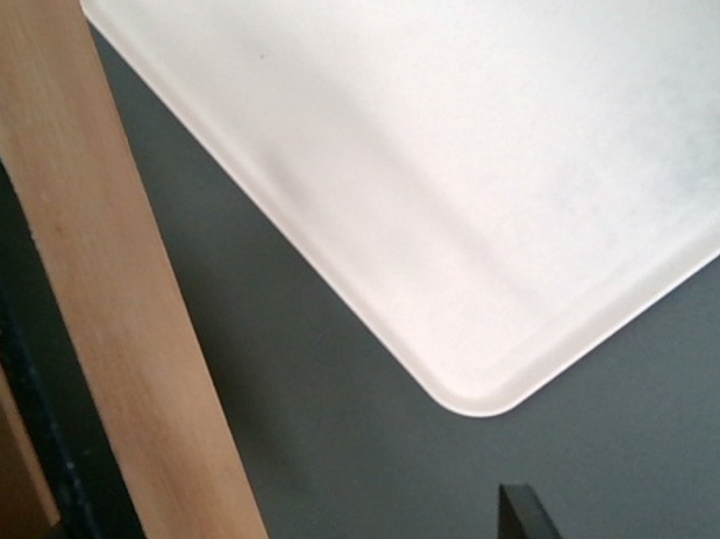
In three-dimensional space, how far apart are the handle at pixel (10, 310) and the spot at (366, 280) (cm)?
I'd say 27.7 cm.
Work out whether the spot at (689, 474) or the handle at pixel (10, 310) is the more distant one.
The spot at (689, 474).
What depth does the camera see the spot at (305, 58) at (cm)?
I'd estimate 35.8 cm.
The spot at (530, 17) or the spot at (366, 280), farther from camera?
The spot at (366, 280) is the farther one.
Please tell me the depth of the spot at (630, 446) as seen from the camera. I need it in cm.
Estimated at 35.8 cm.
